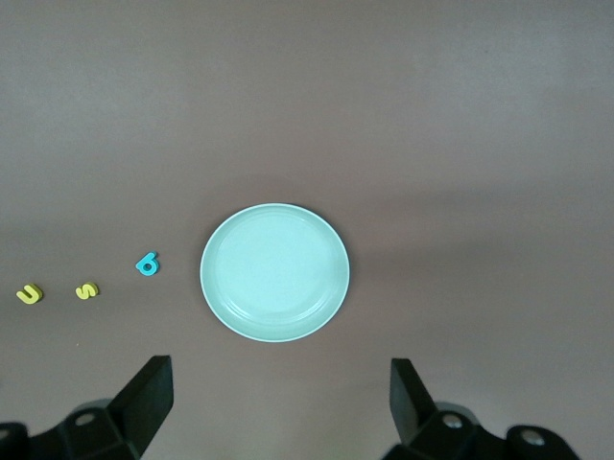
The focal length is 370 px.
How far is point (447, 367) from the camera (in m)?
0.570
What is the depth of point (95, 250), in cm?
49.6
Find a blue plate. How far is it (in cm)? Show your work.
Location: (275, 264)
Edges: (200, 272), (349, 272)
Span in the image = 349 - 200 = 149 px
Physical span ≈ 19.8 cm
Depth = focal length · physical span / span in the image = 370 · 19.8 / 149 = 49.2 cm
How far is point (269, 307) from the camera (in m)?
0.525
